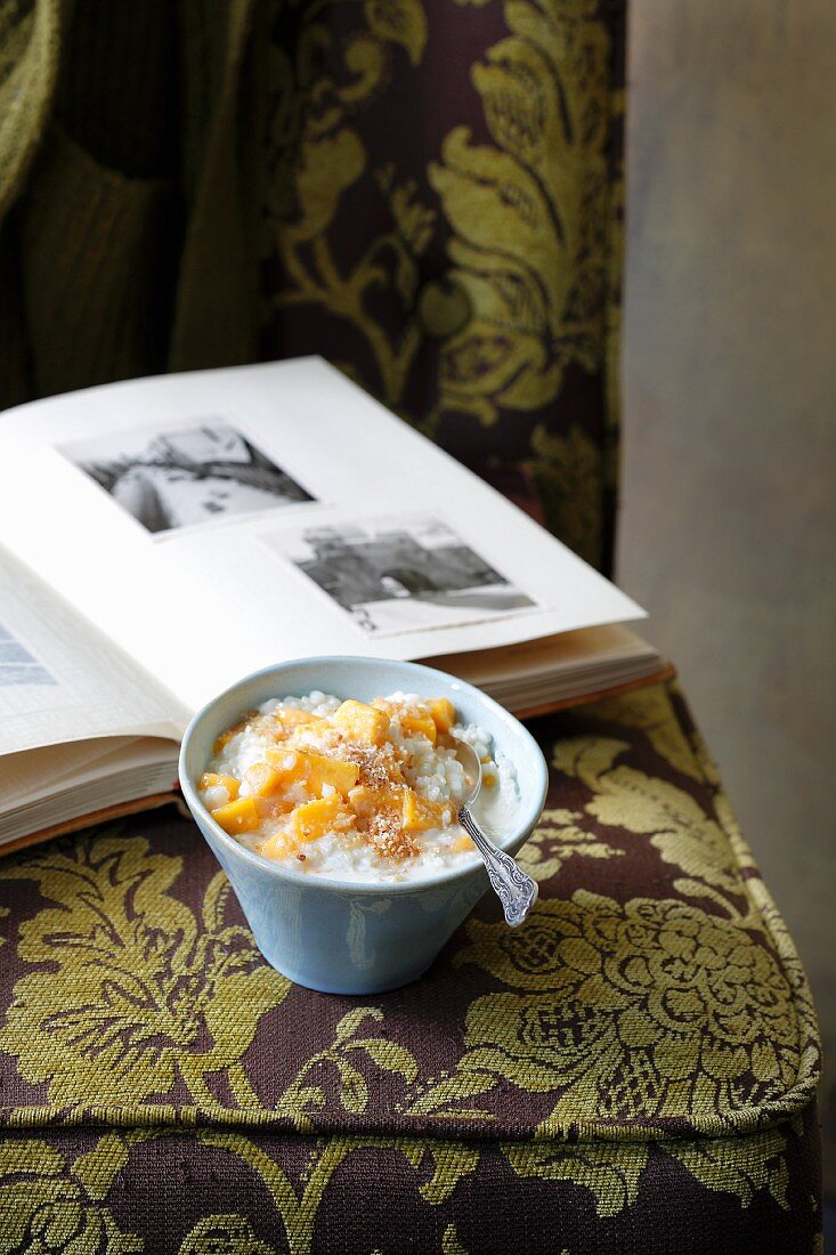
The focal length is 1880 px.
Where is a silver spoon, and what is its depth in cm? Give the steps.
Position in the image: (490, 856)
Endpoints: (456, 738), (521, 921)
Apparent size = sqrt((521 - 456)^2 + (921 - 738)^2) = 194 px
Physical size: about 6.8 cm
Distance from the camera = focal length * physical size / apparent size = 1880 * 6.8 / 194 = 65.9 cm
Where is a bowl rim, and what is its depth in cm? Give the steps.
Position in the image: (338, 880)
Endpoints: (179, 779), (546, 787)
Apparent size = sqrt((546 - 179)^2 + (787 - 779)^2) = 367 px
Physical size: about 12.7 cm
Distance from the camera = focal length * physical size / apparent size = 1880 * 12.7 / 367 = 65.1 cm
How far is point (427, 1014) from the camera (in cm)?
69.9
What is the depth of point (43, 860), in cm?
75.8
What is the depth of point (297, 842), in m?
0.662
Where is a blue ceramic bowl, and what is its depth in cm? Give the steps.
Position in the image: (333, 905)
Endpoints: (343, 993), (368, 660)
Apparent size = sqrt((368 - 343)^2 + (993 - 660)^2) = 334 px
Physical size: about 12.2 cm
Distance from the camera = focal length * physical size / apparent size = 1880 * 12.2 / 334 = 68.7 cm
